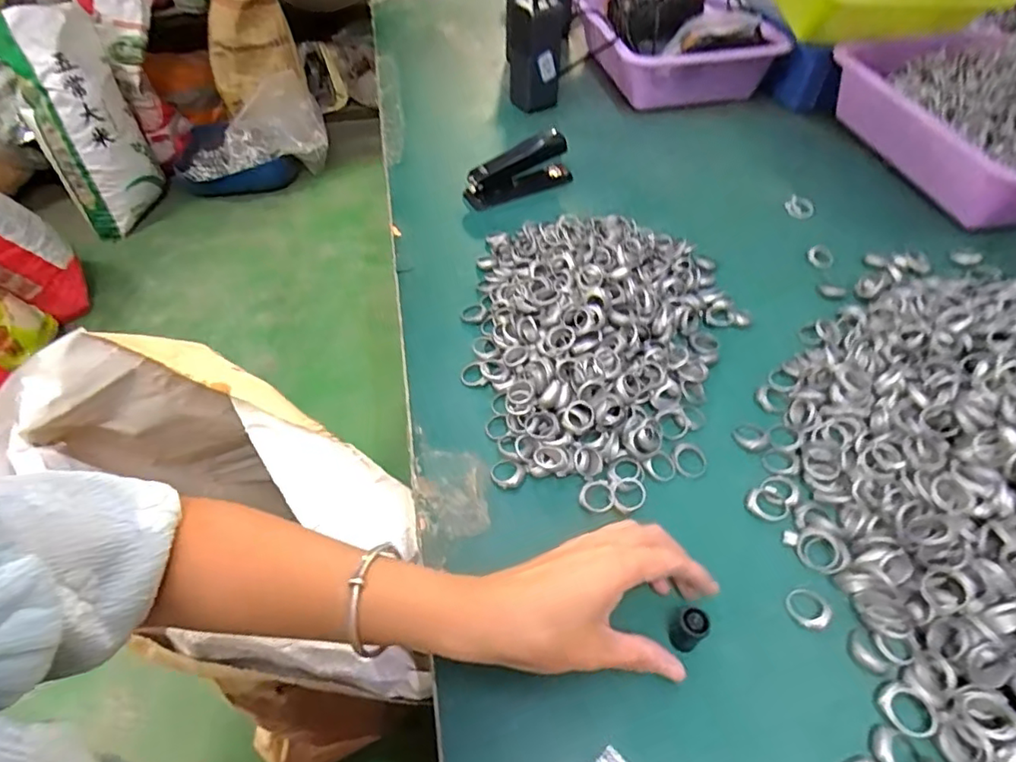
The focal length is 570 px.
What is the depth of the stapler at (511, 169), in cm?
64.2
